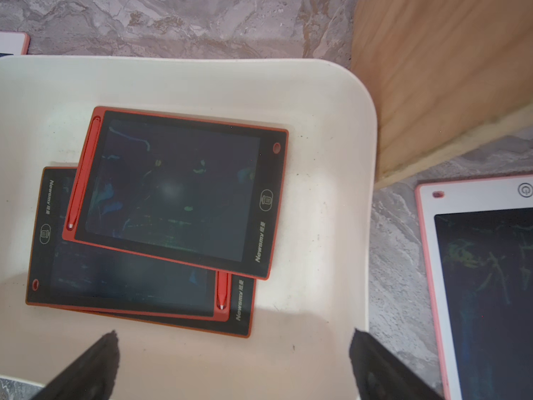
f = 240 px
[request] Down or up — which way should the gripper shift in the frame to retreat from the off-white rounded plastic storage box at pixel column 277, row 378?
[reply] up
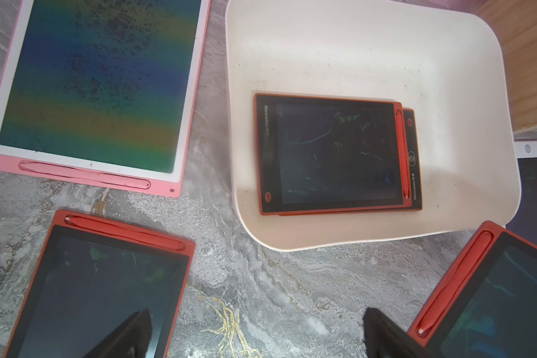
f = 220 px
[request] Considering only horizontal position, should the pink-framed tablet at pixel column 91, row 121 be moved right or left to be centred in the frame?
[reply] right
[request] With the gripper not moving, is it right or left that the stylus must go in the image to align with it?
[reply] left
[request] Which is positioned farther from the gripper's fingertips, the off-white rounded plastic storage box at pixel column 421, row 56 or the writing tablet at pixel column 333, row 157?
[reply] off-white rounded plastic storage box
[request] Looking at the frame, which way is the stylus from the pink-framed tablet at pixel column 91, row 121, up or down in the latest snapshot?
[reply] down
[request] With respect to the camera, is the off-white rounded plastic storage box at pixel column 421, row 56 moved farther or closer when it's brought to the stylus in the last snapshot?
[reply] closer
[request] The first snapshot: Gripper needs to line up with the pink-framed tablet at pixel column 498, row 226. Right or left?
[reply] right
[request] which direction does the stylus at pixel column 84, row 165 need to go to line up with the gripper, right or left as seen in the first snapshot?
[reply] right
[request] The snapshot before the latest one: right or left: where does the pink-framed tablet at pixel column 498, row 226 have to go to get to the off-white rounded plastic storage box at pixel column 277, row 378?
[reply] left
